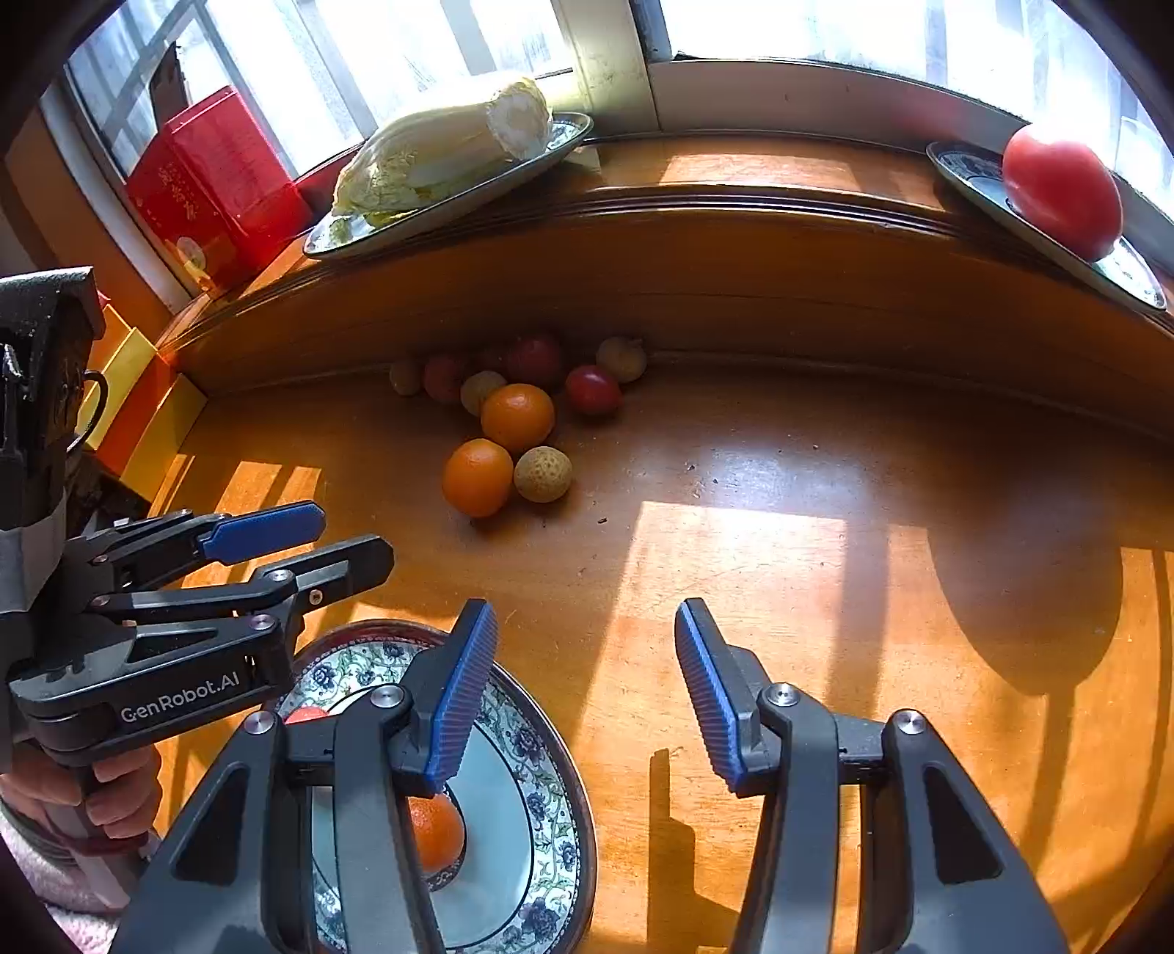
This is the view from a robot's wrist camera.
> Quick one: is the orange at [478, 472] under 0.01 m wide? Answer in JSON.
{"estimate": false}
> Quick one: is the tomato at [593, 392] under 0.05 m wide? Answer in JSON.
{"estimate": true}
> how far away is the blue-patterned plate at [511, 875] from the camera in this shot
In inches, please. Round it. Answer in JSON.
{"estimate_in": 5}
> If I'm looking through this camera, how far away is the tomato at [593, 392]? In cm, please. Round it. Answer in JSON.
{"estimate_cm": 21}
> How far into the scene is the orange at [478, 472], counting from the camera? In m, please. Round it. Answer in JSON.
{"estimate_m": 0.19}
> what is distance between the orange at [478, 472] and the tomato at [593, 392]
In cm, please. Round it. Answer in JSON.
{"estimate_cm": 7}
